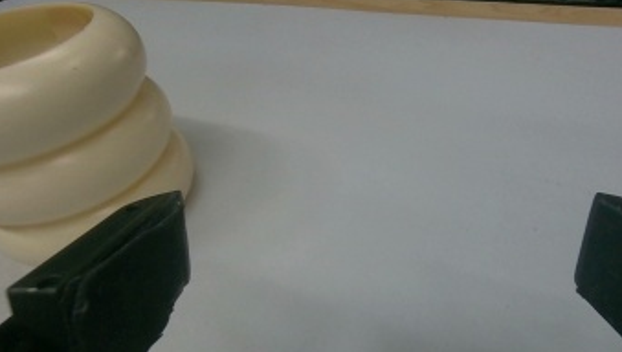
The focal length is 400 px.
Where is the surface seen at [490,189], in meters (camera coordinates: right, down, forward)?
(0.095, 0.007, 0.203)

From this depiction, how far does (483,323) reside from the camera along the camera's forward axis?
15.2cm

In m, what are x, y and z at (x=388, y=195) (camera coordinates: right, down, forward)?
(0.041, 0.010, 0.211)

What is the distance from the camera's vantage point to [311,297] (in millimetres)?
173

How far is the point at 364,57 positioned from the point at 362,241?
0.627ft

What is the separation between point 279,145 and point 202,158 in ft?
0.16

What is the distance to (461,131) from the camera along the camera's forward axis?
0.24 meters

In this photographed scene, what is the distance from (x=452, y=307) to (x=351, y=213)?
0.225ft

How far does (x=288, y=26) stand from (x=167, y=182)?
0.25 meters

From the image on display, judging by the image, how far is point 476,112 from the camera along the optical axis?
254mm

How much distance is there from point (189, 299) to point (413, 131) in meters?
0.16

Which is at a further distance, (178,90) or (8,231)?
(178,90)

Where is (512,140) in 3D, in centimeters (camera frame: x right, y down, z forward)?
(12.0, -2.1, 23.0)

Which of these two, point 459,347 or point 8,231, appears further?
point 8,231

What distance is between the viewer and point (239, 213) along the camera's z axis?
21.7cm

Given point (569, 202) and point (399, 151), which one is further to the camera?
point (399, 151)

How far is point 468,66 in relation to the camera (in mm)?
297

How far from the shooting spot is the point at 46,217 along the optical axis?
17.5 centimetres

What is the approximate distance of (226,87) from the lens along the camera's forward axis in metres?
0.32

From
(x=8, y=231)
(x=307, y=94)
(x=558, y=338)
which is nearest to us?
(x=558, y=338)

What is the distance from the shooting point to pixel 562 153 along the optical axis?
215 millimetres

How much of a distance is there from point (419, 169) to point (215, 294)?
12.5 cm

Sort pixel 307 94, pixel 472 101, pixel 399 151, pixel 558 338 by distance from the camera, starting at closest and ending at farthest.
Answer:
1. pixel 558 338
2. pixel 399 151
3. pixel 472 101
4. pixel 307 94
